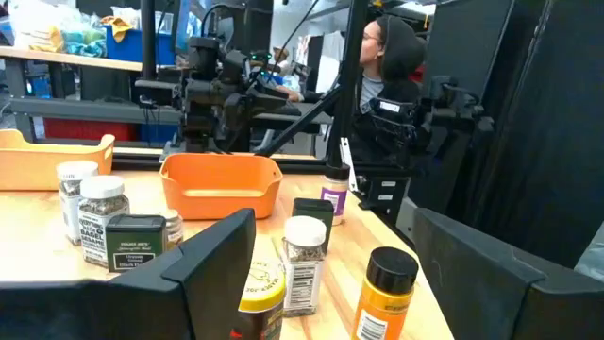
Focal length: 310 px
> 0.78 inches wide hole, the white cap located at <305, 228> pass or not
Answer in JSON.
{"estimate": false}
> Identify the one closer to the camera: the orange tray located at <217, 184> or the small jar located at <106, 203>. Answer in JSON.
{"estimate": "small jar"}
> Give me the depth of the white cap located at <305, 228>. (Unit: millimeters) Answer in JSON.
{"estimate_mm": 320}
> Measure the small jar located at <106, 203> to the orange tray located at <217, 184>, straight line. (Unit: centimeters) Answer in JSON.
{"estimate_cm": 27.8}
